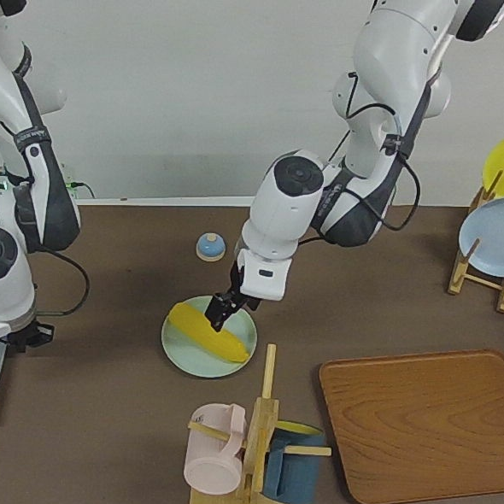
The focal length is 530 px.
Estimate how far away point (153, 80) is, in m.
1.649
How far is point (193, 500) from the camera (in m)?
0.844
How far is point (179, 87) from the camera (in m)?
1.673
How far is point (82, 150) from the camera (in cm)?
185.5
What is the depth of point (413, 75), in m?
0.735
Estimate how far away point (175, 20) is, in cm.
150.2
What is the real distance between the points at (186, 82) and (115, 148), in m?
0.352
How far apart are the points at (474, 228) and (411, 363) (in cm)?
32.6
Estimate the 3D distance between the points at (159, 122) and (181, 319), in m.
0.993
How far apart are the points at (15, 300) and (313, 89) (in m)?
1.351
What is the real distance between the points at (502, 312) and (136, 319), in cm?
74.9
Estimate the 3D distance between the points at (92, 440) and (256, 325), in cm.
38.0
